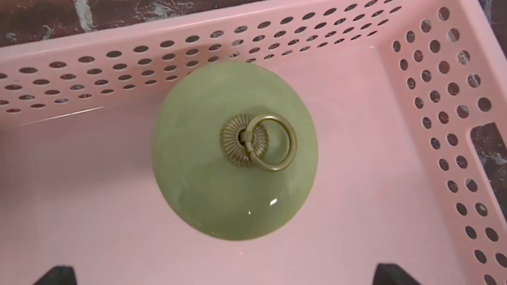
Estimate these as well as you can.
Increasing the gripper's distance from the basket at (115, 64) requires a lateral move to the right.
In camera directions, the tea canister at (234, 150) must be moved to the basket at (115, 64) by 68 mm to the left, 40 mm up and 46 mm forward.
